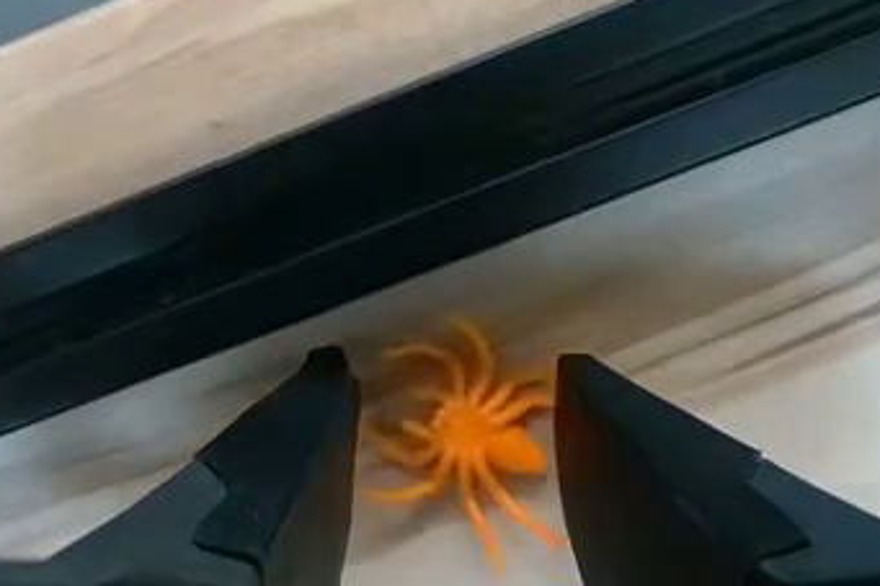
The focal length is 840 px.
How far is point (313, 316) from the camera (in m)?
0.11
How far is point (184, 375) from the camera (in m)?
0.11
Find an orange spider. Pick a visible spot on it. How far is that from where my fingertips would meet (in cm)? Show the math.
Where the fingertips would meet: pixel (465, 398), depth ≈ 11.0 cm
Orange spider: pixel (458, 437), depth ≈ 10.8 cm
Ahead = object depth − fingertip depth = 10.8 − 11.0 = -0.2 cm
Right of the fingertips ≈ -0.1 cm
Down from the fingertips ≈ 0.5 cm
Distance = √(ahead² + right² + down²) = √((-0.2)² + (-0.1)² + 0.5²) = 0.5 cm
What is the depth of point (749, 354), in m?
0.11
